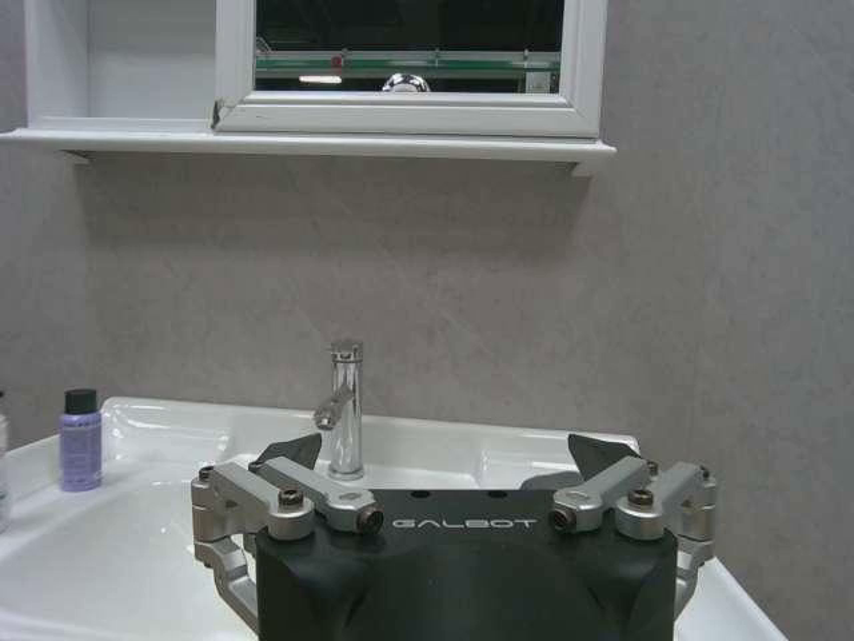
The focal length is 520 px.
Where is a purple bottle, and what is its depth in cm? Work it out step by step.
Pixel: (80, 441)
Endpoints: (80, 389), (80, 490)
Span in the image = 490 − 389 = 101 px
Actual span ≈ 12.4 cm
Depth = focal length × actual span / span in the image = 520 × 12.4 / 101 = 63.8 cm
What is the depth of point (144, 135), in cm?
67.1
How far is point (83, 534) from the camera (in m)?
0.576
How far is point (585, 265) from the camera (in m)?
0.738
